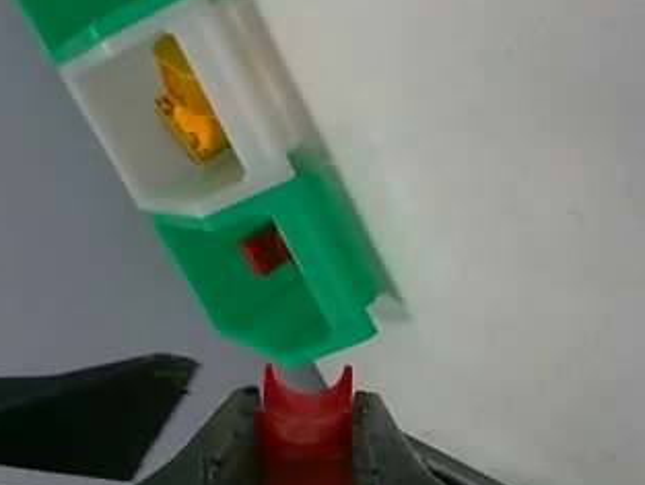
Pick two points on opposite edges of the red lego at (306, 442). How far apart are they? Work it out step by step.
Real span ≈ 1.3 cm
Endpoints: (260, 442), (350, 443)
Span in the image = √((350 - 260)² + (443 - 442)²) = 90 px
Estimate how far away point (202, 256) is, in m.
0.65
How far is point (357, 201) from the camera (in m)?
0.51
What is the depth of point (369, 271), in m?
0.55
